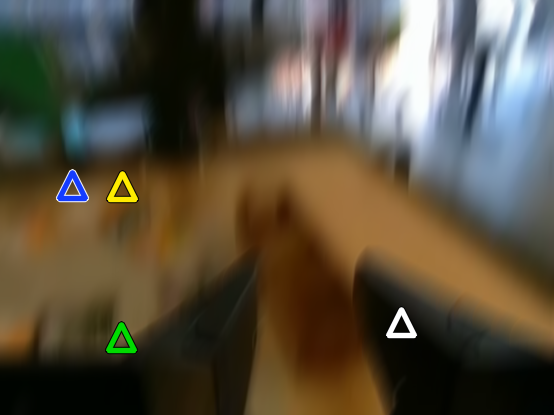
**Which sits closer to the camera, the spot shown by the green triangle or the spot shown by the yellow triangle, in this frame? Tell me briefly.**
The spot shown by the green triangle, I think.

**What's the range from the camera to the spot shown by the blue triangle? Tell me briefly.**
Looks like 62.9 cm.

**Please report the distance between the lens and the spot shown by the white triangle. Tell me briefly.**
The camera is 7.7 cm from the spot shown by the white triangle.

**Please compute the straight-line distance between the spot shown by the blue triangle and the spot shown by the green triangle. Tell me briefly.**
approx 37.2 cm

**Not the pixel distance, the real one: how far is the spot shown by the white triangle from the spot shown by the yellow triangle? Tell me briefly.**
It's about 61.5 cm.

